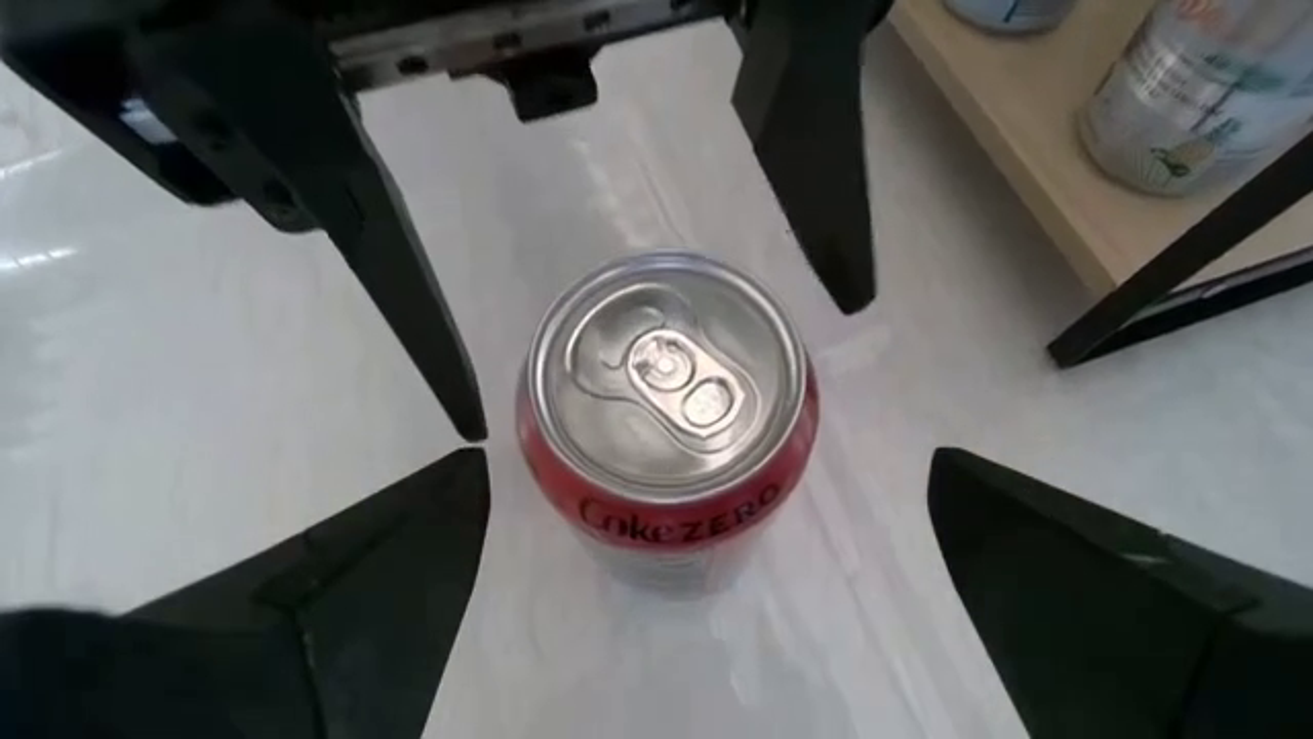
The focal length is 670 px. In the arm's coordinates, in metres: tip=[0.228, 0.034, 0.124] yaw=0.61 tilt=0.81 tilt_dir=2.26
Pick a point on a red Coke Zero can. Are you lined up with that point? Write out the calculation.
Red Coke Zero can: pixel (667, 419)
Where the gripper would land if lowered vertically: (717, 493)
Offset right in the image ≈ -0.009 m
Offset up in the image ≈ 0.014 m
Image right, in the arm's axes = (cos(yaw), sin(yaw)) = (cos(0.61), sin(0.61)) = (0.820, 0.573)
Image up, in the arm's axes = (-sin(yaw), cos(yaw)) = (-0.573, 0.820)
Move = offset right · image right + offset up · image up = -0.009 · (0.820, 0.573) + 0.014 · (-0.573, 0.820) = (-0.015, 0.006) m
New position = tip + move = (0.228, 0.034) + (-0.015, 0.006) = (0.213, 0.040) m
Distance to move = √((-0.015)² + 0.006²) = 0.016 m
Lined up (within 0.02 m)? 0.016 < 0.02, so yes
